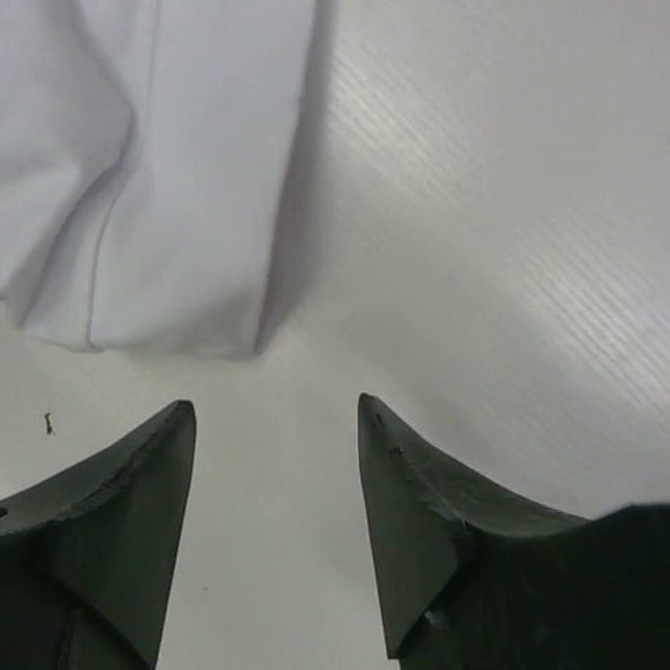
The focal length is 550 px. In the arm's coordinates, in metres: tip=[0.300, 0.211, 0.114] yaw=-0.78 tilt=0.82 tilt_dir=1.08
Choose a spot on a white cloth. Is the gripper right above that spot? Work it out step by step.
White cloth: at (83, 154)
Going straight down, the gripper lands at: (343, 366)
Offset right in the image: about -0.111 m
Offset up in the image: about 0.093 m
Image right, in the arm's axes = (cos(yaw), sin(yaw)) = (cos(-0.78), sin(-0.78)) = (0.711, -0.703)
Image up, in the arm's axes = (-sin(yaw), cos(yaw)) = (0.703, 0.711)
Move = offset right * image right + offset up * image up = -0.111 * (0.711, -0.703) + 0.093 * (0.703, 0.711) = (-0.014, 0.144) m
New position = tip + move = (0.300, 0.211) + (-0.014, 0.144) = (0.286, 0.355) m
Length of the move = sqrt((-0.014)^2 + 0.144^2) = 0.145 m
Lined up (within 0.02 m)? 0.145 >= 0.02, so no
